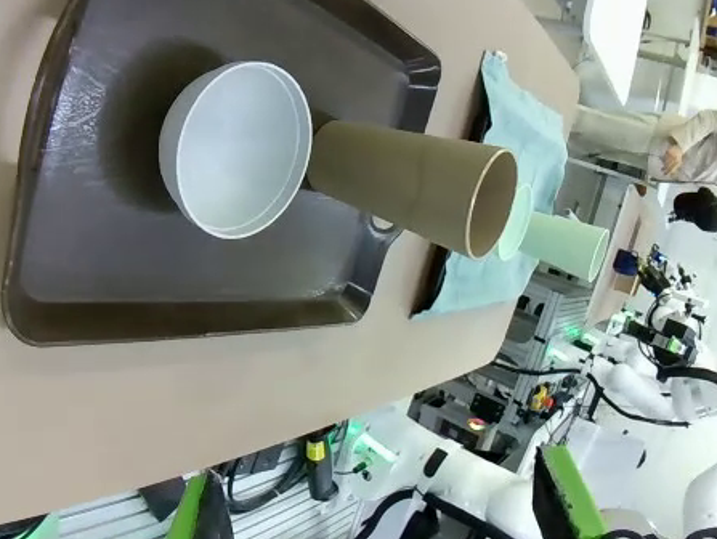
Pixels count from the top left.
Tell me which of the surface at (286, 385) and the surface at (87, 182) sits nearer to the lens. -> the surface at (87, 182)
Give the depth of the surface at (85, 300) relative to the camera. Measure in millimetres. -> 379 millimetres
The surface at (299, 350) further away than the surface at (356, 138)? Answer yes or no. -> yes
